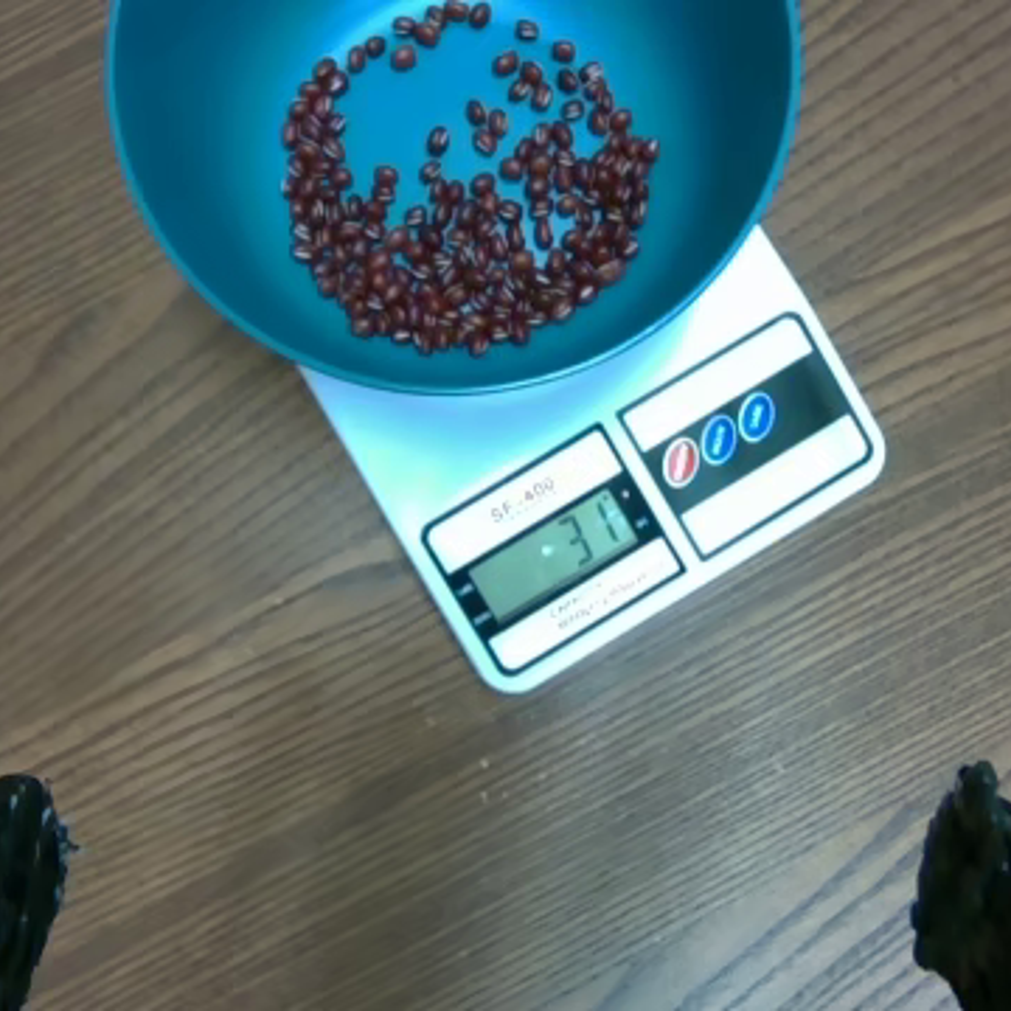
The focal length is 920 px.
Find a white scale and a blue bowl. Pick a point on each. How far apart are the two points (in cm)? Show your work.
White scale: pixel (588, 490), depth ≈ 29.1 cm
Blue bowl: pixel (212, 60), depth ≈ 25.0 cm
Difference in the image plane ≈ 15.9 cm
Depth difference = 29.1 − 25.0 = 4.1 cm
Distance = √(difference in the image plane² + depth difference²) = √(15.9² + 4.1²) = 16.4 cm
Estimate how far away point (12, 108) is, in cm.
32.5
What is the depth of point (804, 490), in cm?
29.6
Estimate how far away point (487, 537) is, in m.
0.290
